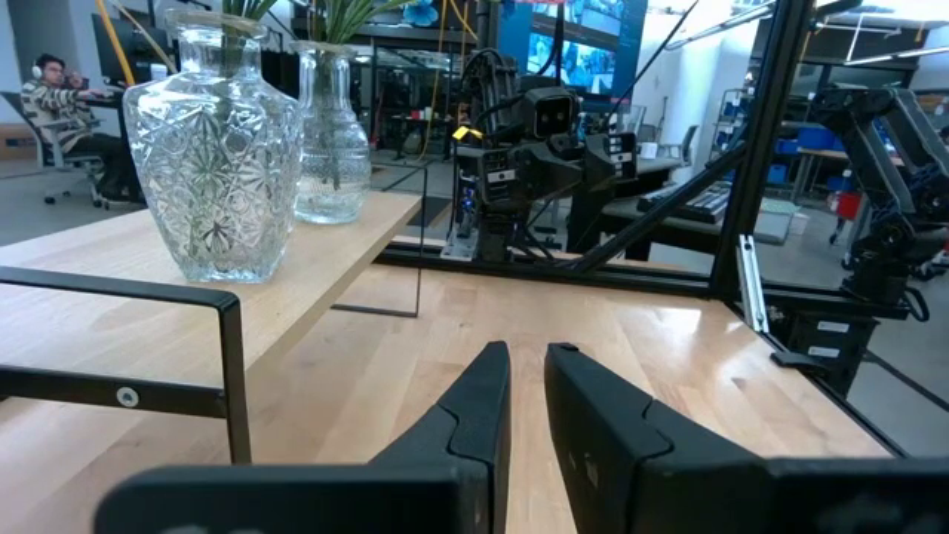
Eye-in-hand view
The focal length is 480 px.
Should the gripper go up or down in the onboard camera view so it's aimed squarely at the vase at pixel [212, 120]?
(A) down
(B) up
(B) up
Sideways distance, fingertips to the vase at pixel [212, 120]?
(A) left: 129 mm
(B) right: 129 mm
(A) left: 129 mm
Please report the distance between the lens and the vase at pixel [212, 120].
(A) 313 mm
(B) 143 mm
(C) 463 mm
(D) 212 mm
(D) 212 mm
